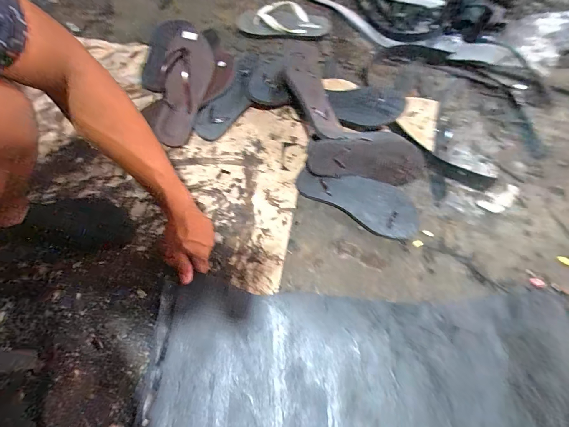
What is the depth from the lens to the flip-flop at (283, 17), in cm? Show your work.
Edges: (236, 21), (331, 23)
True size across the view: about 26.9 cm
Apparent size = sqrt((331 - 236)^2 + (23 - 21)^2) = 95 px
Focal length: about 290 px
Distance = focal length * true size / apparent size = 290 * 26.9 / 95 = 82.1 cm
